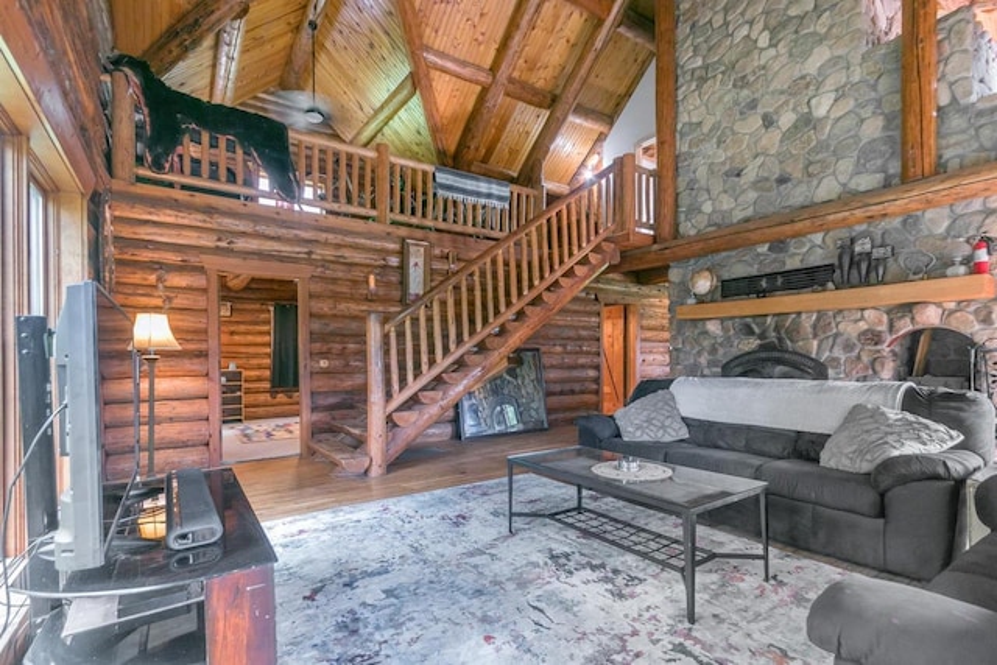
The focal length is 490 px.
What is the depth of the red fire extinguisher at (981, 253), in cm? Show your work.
Edge pixels: (981, 236), (981, 274)
Actual span ≈ 29.4 cm
Span in pixels = 274 − 236 = 38 px
Distance from the camera = focal length × actual span / span in pixels = 490 × 29.4 / 38 = 379.1 cm
